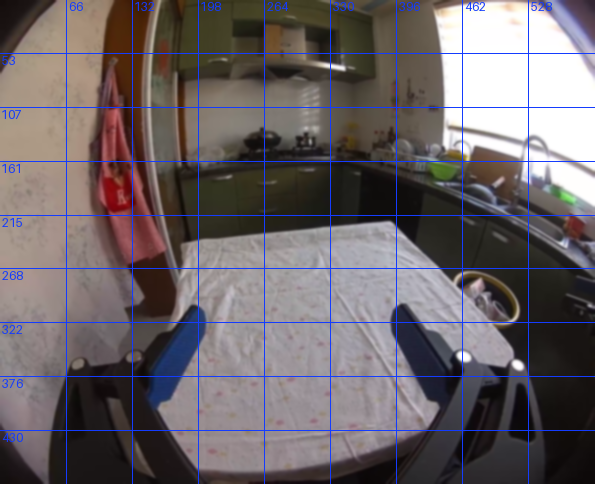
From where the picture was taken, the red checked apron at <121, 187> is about 79.2 centimeters away.
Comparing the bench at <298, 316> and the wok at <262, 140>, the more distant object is the wok.
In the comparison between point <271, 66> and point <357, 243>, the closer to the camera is point <357, 243>.
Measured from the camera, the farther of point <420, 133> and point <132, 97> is point <420, 133>.
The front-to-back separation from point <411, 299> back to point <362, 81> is 141.8 centimeters.
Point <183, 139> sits 167.2 centimeters from the camera.
